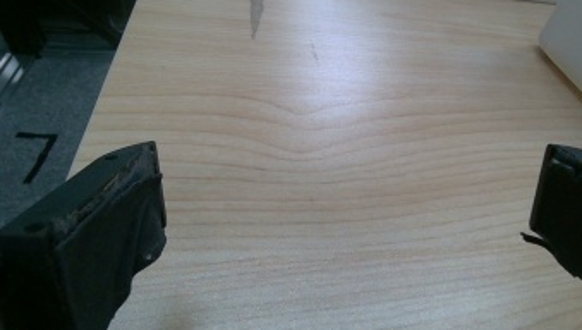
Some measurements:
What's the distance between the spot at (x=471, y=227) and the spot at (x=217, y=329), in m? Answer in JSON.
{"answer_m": 0.102}
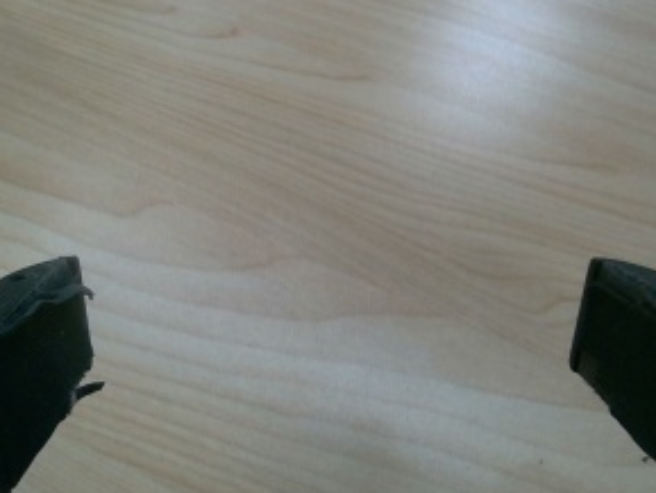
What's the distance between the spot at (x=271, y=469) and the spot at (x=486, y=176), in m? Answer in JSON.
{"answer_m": 0.138}
